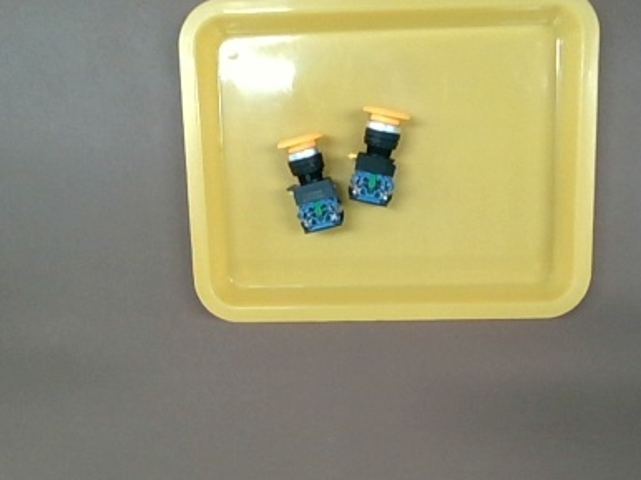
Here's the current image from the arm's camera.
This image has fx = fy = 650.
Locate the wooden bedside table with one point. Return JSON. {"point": null}
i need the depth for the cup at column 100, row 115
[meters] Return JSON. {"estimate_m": null}
